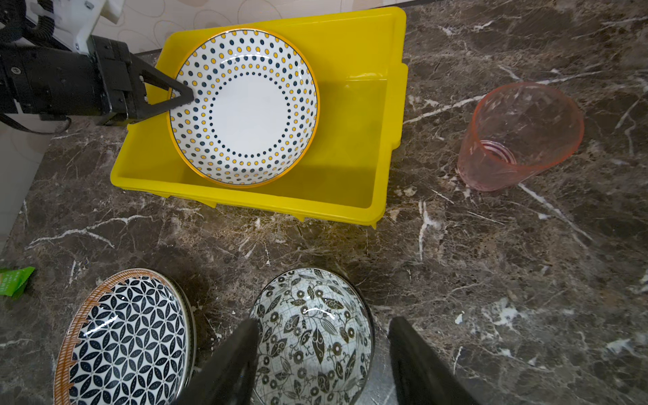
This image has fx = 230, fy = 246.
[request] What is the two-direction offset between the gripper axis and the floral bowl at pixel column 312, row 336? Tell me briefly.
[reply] Shift 10 millimeters left and 145 millimeters down.
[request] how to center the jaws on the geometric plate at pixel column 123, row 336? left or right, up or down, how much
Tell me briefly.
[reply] 291 millimeters left and 228 millimeters down.
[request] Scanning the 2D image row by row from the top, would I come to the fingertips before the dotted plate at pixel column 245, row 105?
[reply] No.
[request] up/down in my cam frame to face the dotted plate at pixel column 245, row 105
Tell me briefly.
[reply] Up in the wrist-cam view.
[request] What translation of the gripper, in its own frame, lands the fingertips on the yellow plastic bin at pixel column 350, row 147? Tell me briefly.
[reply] Head 43 millimeters right, 2 millimeters up and 271 millimeters forward.
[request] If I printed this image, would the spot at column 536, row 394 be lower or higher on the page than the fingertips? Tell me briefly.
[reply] In the image, the spot at column 536, row 394 appears lower than the fingertips.
